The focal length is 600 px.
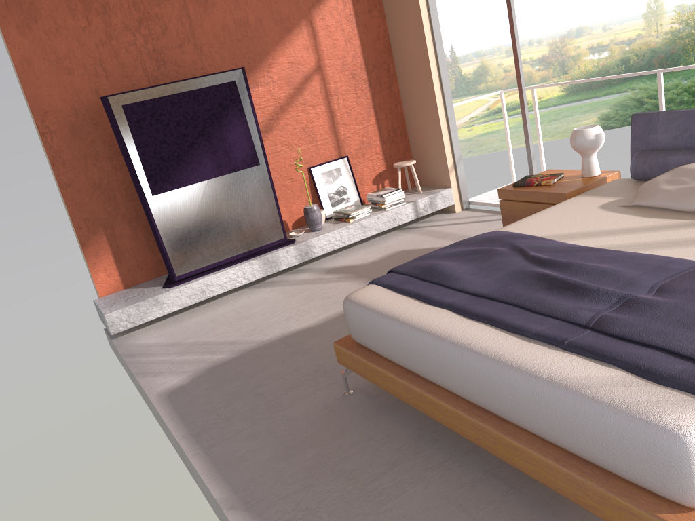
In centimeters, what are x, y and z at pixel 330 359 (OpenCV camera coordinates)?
(-11, 60, 368)

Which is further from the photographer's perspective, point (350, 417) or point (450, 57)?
point (450, 57)

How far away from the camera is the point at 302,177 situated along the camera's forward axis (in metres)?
5.98

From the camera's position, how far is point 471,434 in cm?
228

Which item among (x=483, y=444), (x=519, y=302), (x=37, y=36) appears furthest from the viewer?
(x=37, y=36)

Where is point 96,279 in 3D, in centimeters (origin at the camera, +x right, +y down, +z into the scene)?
(-215, 16, 514)

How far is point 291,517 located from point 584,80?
4711mm

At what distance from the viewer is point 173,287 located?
4982mm

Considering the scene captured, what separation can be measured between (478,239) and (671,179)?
105 centimetres

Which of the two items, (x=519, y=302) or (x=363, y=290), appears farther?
(x=363, y=290)

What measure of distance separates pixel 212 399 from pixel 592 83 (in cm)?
2131

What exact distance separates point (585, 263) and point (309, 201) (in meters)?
3.44

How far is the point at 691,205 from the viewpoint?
299 cm

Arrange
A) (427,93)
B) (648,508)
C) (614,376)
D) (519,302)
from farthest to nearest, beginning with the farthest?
1. (427,93)
2. (519,302)
3. (614,376)
4. (648,508)

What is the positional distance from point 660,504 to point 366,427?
1.46 meters

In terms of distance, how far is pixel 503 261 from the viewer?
9.44 ft

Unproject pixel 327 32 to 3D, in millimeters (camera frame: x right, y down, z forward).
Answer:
(-196, -2229, 5890)

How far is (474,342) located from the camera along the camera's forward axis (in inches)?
88.2

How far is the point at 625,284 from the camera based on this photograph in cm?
234

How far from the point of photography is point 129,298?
4.97m

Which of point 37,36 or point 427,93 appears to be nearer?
point 37,36

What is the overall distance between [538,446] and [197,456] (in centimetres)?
173

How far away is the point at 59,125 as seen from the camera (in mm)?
4834
